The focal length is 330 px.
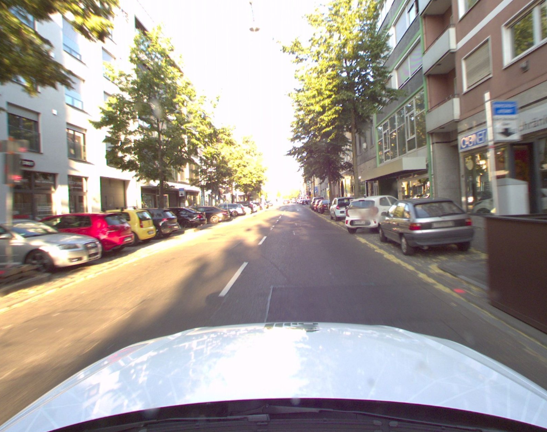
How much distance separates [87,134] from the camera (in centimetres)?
2045

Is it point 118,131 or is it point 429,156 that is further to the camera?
point 118,131

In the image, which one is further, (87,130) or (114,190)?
(114,190)

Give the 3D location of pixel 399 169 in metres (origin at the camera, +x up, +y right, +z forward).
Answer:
(2.37, 6.43, 16.50)

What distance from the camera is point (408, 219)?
319 inches

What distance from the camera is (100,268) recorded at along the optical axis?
908cm

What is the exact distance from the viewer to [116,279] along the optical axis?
7.67 metres

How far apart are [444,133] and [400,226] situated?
919cm

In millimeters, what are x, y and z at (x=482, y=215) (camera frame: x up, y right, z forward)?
(5, 2896, 4486)

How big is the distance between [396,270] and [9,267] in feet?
30.0

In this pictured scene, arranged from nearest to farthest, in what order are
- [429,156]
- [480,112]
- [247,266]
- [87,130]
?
[247,266]
[480,112]
[429,156]
[87,130]

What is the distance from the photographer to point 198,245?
12557 millimetres

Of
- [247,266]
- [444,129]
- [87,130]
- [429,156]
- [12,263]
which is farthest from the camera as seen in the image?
[87,130]

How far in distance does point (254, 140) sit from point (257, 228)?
34434 millimetres

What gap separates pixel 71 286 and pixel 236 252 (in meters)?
4.18

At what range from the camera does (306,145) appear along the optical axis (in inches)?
1131

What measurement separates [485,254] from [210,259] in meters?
6.56

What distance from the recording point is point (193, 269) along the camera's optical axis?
311 inches

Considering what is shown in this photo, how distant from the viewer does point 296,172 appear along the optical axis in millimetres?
29965

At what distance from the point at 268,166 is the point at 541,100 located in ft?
138

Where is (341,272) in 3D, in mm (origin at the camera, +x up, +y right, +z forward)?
(-1133, 1403, 6776)

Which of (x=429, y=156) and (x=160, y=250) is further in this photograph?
(x=429, y=156)

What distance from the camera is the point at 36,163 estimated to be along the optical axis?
16441 millimetres
